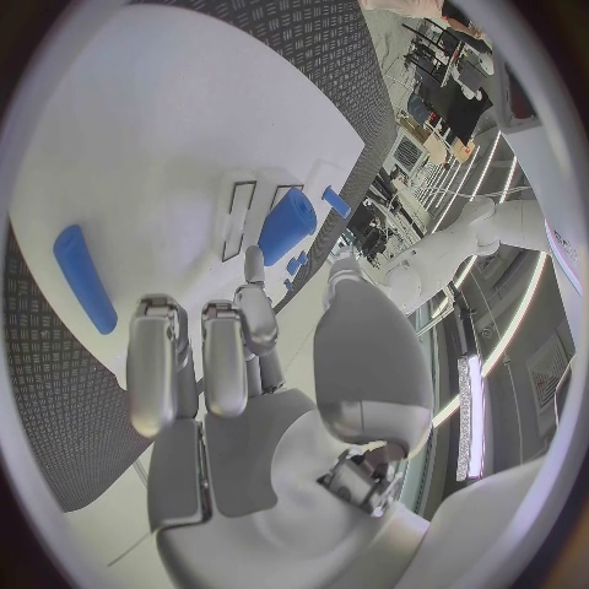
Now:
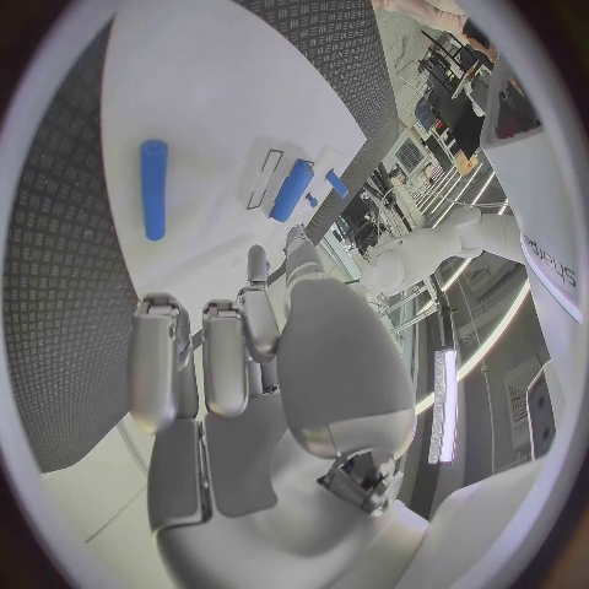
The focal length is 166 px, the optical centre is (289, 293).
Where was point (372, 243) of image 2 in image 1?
[380, 250]
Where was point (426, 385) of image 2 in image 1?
[449, 390]
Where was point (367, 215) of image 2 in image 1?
[372, 222]
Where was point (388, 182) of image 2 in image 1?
[391, 186]
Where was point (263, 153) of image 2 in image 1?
[227, 190]
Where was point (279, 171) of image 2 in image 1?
[256, 206]
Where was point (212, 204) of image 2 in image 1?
[178, 265]
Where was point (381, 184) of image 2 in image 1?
[383, 189]
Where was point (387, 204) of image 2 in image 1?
[392, 209]
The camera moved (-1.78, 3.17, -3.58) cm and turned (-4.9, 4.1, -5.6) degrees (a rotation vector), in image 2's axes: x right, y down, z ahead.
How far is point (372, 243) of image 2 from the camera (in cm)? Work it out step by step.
Same point in image 1: (380, 250)
Lens distortion: too large to triangulate
Depth by eye: about 180.6 cm
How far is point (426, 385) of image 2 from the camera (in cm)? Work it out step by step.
Same point in image 1: (449, 390)
Lens distortion: too large to triangulate
Depth by eye: about 162.5 cm
